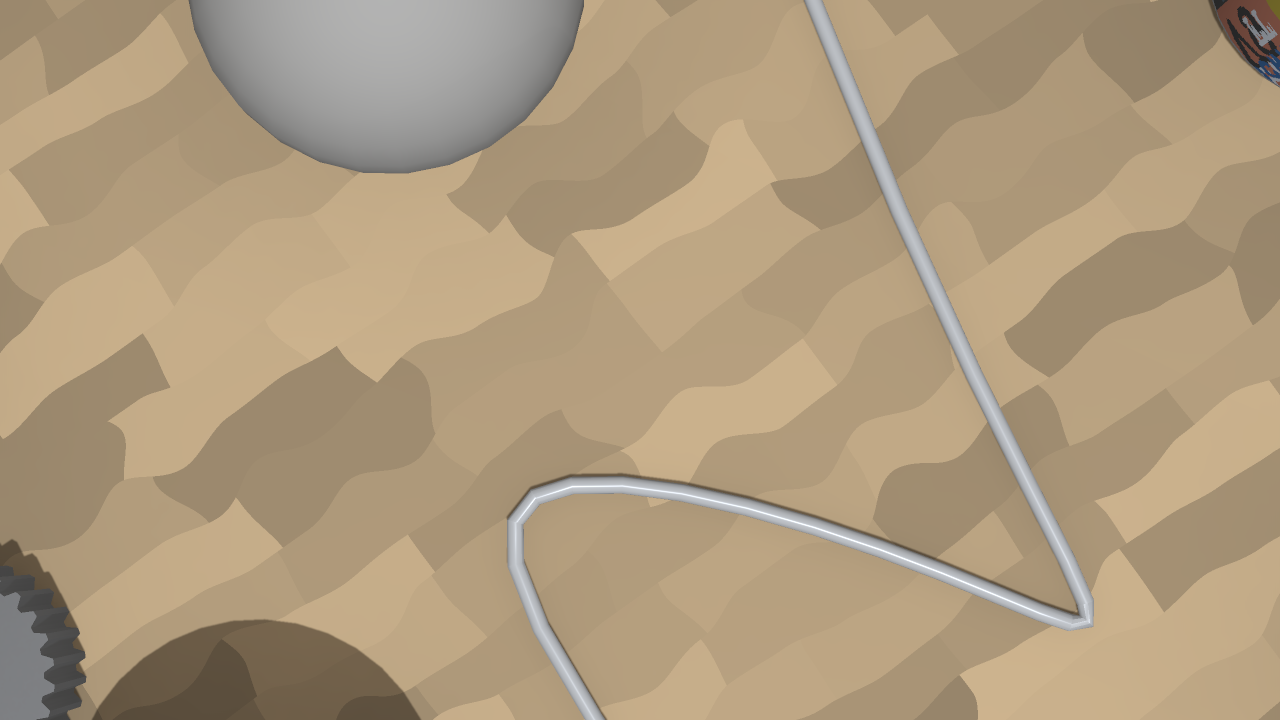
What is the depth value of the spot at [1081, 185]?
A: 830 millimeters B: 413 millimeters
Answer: B
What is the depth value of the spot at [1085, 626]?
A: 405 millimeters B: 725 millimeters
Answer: A
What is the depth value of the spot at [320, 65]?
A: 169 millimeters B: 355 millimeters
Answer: B
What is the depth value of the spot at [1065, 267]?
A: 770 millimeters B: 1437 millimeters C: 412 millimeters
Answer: C
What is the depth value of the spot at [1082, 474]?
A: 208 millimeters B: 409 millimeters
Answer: B
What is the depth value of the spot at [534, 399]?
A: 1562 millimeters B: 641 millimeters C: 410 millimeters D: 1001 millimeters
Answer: C
